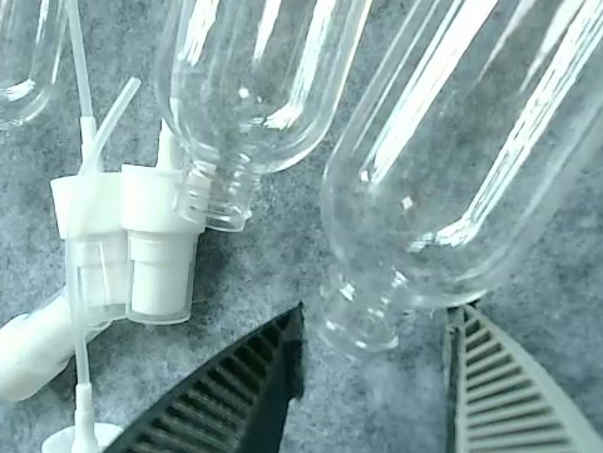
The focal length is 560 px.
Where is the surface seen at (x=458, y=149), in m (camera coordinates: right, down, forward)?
(0.032, -0.016, 0.115)

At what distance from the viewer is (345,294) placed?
0.128 meters

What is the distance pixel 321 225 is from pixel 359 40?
0.041 m

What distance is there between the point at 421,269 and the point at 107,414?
0.099 m

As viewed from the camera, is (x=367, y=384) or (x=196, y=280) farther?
(x=196, y=280)

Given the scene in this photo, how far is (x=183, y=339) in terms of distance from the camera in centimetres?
14.7

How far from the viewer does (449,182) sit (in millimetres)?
116

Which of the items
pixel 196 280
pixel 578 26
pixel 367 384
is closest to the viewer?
pixel 578 26

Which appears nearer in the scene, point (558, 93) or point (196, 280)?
point (558, 93)

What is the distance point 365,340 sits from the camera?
0.412ft

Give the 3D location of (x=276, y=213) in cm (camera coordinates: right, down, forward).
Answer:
(-0.6, -0.3, 13.4)

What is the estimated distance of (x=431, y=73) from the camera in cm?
11.7

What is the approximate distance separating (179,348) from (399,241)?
0.065 m

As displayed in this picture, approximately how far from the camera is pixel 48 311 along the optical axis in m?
0.166

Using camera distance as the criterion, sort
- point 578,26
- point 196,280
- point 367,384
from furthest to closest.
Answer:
point 196,280 > point 367,384 > point 578,26

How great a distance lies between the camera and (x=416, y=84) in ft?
0.389

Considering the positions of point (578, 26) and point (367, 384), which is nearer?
point (578, 26)

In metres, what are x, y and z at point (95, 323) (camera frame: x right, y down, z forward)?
(-0.056, 0.026, 0.156)

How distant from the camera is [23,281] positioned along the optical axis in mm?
172

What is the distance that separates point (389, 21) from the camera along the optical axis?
120 mm

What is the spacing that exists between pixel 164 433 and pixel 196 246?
0.065m
